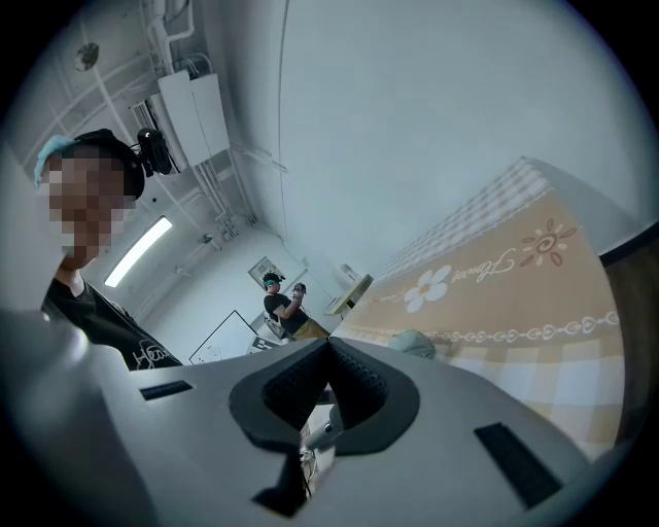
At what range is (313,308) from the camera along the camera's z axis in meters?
2.89

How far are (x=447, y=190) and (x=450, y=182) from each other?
0.149 feet

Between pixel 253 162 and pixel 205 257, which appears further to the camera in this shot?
pixel 205 257

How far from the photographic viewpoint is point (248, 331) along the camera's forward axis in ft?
6.84

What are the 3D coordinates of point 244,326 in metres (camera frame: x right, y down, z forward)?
(-1.285, 0.982, 2.093)

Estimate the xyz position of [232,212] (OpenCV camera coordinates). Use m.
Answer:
(-1.768, -0.905, 2.499)

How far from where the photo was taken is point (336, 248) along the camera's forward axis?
6.050 feet

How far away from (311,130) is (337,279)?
1.99 metres

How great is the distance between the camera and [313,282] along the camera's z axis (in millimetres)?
3044

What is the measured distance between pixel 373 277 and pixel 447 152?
4.523 feet

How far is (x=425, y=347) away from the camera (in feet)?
0.73

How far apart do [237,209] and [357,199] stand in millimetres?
2574

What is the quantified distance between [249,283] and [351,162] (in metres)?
2.71

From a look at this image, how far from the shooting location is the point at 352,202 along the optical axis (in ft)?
3.79

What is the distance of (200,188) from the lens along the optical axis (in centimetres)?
181.0

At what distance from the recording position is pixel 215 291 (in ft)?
8.35

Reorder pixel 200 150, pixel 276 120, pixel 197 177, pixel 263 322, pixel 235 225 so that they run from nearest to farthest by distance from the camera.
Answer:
pixel 276 120 < pixel 200 150 < pixel 197 177 < pixel 263 322 < pixel 235 225

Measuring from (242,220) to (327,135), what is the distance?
2.77 m

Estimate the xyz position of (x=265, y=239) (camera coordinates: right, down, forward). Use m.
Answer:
(-1.345, -0.480, 3.108)

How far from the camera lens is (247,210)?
2818 mm

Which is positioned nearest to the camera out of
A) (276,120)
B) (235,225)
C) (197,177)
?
(276,120)

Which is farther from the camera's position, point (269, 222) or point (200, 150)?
point (269, 222)
